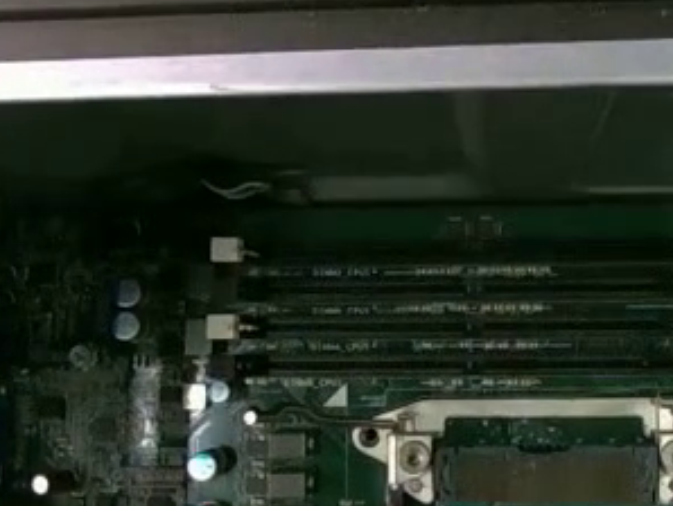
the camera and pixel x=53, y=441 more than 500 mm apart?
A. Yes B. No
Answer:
B
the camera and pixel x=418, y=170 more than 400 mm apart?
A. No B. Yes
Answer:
A
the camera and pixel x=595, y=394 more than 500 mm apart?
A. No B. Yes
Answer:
A
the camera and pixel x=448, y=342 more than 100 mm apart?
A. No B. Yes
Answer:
B
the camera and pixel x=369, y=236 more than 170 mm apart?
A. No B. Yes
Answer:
B
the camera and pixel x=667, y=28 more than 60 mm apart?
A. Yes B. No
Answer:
A
